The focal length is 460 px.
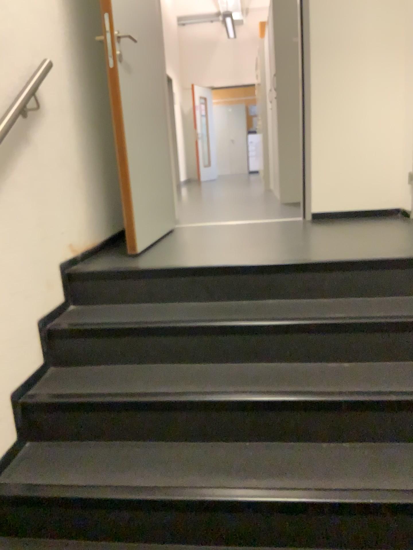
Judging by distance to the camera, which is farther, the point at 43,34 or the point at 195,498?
the point at 43,34

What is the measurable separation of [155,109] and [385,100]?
1.45 m

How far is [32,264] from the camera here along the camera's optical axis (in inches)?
70.8

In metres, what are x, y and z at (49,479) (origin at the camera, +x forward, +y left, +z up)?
(1.46, 0.49, -0.66)

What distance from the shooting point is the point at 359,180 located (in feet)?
10.0

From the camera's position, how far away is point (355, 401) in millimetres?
1531

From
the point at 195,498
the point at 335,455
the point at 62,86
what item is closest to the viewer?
the point at 195,498

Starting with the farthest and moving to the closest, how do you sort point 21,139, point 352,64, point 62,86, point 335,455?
point 352,64
point 62,86
point 21,139
point 335,455

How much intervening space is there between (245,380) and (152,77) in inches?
74.9

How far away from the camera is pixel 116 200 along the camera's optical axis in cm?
288

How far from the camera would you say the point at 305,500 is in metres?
1.32

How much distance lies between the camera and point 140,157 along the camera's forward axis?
2.49 m

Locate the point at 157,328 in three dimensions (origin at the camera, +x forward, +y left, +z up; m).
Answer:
(1.83, 0.19, -0.24)

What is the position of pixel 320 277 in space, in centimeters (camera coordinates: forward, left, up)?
(199, -49, -4)

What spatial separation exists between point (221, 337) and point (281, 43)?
3.36 metres

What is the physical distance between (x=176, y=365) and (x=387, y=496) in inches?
33.4

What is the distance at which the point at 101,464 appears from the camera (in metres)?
1.52

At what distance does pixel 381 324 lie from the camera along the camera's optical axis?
1755 millimetres

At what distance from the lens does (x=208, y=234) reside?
2.88 m

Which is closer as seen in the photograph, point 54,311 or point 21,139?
point 21,139

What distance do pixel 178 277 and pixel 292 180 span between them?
8.55ft

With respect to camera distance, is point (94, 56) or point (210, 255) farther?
point (94, 56)

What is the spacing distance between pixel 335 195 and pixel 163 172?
1.16 m
